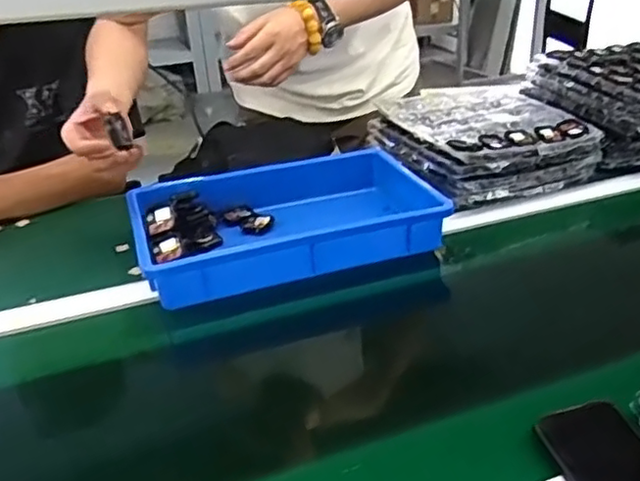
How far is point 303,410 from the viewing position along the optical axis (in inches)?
54.43

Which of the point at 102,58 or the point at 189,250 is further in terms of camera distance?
the point at 102,58

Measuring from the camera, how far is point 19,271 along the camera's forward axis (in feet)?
2.775

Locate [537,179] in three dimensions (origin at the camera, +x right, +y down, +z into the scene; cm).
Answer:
(32.3, -9.1, 92.8)

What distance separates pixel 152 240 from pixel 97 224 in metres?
0.188

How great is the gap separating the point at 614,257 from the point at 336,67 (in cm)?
59.9

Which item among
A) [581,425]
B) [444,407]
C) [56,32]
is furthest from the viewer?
[444,407]

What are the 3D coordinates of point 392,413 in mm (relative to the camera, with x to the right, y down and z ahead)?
(188, 445, 1620)

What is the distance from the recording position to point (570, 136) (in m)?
0.943

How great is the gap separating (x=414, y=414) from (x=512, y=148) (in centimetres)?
91.7

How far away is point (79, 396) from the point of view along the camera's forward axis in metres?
1.311

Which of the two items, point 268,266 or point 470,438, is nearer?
point 470,438

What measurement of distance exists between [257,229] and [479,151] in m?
0.328

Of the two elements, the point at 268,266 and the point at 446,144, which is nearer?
the point at 268,266

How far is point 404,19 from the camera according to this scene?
1.248 m

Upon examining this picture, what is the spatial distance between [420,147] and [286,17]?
0.274 meters

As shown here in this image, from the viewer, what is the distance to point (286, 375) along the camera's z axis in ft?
4.476

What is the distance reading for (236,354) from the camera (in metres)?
1.354

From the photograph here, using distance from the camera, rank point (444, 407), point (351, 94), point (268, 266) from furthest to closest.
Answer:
point (444, 407)
point (351, 94)
point (268, 266)

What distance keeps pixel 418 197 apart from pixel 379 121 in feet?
0.717

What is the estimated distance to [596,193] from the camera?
1.007 m

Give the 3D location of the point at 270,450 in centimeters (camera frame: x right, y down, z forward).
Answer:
(-10.7, 46.5, 141.9)

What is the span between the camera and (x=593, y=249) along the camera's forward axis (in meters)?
1.069
